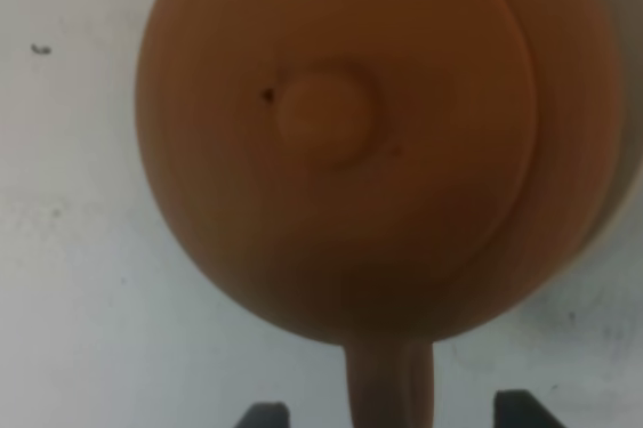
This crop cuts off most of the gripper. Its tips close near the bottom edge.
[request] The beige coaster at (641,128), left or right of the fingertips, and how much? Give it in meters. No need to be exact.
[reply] 0.06 m to the right, more or less.
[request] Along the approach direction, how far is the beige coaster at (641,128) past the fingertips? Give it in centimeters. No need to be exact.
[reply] About 5 cm along the axis.
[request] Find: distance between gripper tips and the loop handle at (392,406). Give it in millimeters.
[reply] 7 mm.
